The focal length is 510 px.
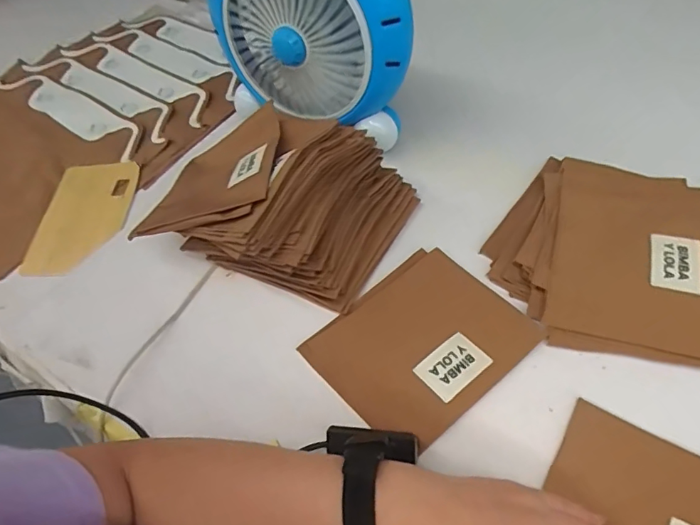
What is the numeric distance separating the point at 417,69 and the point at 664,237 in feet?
2.57

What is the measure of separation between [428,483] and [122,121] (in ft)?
2.15

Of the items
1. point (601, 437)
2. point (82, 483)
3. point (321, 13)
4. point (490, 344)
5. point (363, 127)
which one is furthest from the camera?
point (363, 127)

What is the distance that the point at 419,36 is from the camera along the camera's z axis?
43.33 inches

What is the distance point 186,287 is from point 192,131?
300 mm

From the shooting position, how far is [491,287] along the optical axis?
1.646 feet

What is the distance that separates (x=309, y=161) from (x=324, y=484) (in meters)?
0.29

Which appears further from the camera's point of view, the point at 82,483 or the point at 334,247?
the point at 334,247

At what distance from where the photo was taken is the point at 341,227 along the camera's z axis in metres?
0.51

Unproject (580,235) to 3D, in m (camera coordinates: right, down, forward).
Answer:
(0.223, -0.026, 0.494)

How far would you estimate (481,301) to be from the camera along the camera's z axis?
49.2 centimetres

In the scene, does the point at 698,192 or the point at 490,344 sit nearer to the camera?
the point at 490,344

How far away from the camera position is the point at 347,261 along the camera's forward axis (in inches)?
19.70

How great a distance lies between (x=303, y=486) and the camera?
34.0cm

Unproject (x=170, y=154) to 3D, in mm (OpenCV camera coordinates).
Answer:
(-250, -151, 701)

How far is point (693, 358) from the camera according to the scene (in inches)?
16.96

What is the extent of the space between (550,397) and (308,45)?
16.60 inches

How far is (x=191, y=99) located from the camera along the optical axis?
76.3 centimetres

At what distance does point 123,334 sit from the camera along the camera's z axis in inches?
19.46

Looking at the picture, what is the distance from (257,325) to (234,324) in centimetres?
2.3

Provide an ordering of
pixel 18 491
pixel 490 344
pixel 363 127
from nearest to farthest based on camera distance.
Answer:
pixel 18 491
pixel 490 344
pixel 363 127

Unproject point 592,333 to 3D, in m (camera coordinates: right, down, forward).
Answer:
(0.215, 0.064, 0.455)

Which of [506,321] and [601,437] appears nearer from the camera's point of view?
[601,437]
